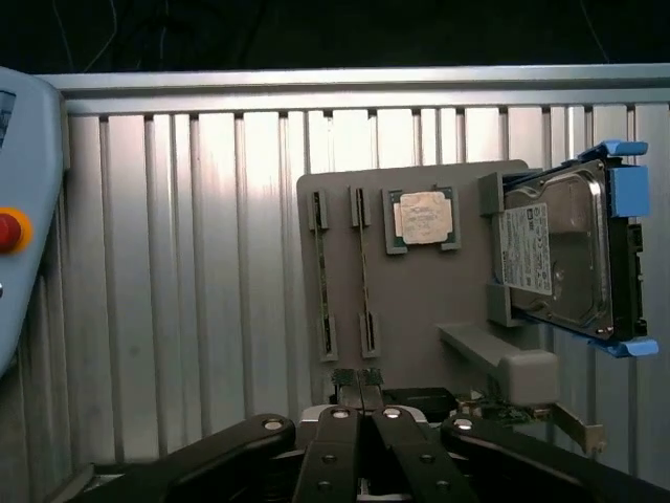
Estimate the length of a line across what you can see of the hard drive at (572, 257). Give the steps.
Physical size ≈ 10.4 cm
Opposite edges: (572, 330), (573, 161)
Size in the image = √((573 − 572)² + (330 − 161)²) = 169 px
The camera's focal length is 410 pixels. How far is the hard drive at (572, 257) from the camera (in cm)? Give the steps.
Depth = focal length × physical size ÷ size in the image = 410 × 10.4 ÷ 169 = 25.2 cm
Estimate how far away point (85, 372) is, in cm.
36.8
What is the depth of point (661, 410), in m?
0.387
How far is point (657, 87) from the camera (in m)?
0.376
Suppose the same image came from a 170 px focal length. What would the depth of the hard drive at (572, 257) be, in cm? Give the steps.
Depth = focal length × physical size ÷ size in the image = 170 × 10.4 ÷ 169 = 10.5 cm
